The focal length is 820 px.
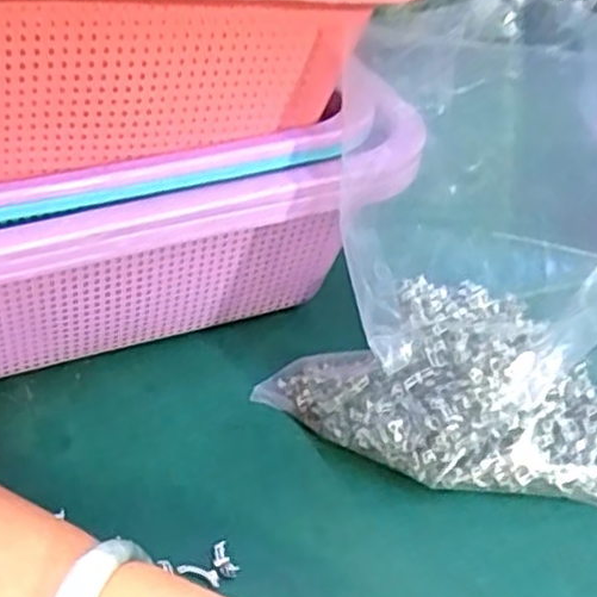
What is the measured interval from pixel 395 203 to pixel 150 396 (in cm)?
12.4

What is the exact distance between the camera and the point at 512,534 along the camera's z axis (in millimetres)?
309

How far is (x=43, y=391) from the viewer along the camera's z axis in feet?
1.10

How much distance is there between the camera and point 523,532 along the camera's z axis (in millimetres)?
311

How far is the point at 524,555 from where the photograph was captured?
30.2cm

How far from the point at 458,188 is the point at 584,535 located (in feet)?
0.46

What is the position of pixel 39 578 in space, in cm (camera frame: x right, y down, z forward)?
(-6.6, 7.2, 19.9)

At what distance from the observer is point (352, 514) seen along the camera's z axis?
30.7 centimetres

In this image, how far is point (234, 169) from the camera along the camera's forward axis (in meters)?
0.30

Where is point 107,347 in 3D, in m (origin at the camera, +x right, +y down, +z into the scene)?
(-0.084, 0.022, 0.351)

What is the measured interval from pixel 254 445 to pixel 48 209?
0.411 feet

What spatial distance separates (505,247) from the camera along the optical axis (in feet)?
1.17

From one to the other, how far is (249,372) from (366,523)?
0.286ft

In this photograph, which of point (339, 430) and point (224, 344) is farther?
point (224, 344)

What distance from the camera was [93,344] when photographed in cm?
34.5

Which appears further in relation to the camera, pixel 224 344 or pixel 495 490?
pixel 224 344

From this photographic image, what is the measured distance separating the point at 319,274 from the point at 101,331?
0.10m

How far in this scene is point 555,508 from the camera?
321mm

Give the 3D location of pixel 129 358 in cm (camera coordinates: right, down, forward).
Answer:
(-7.5, 2.7, 35.6)

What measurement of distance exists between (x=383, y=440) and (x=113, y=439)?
0.345 feet
